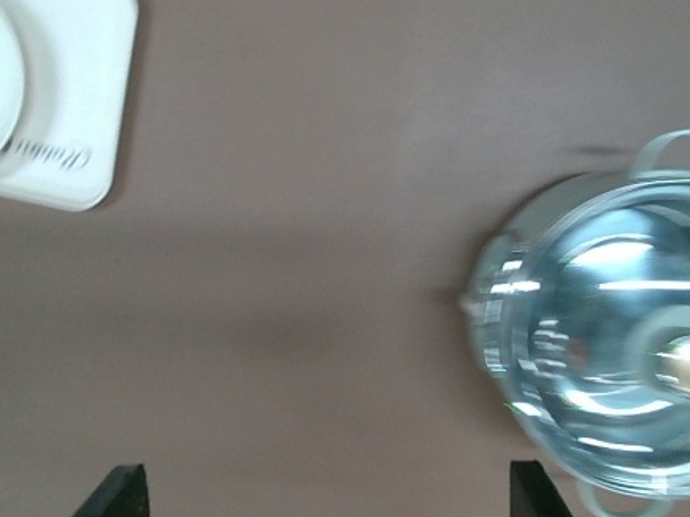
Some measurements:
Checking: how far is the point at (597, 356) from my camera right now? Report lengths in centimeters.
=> 53.0 centimeters
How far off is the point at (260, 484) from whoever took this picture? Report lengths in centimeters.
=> 62.5 centimeters
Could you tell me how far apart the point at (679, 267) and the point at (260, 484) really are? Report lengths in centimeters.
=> 44.9 centimeters
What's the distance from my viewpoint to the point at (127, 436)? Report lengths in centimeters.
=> 63.3 centimeters
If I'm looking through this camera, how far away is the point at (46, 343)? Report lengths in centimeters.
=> 62.6 centimeters
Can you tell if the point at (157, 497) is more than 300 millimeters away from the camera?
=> yes
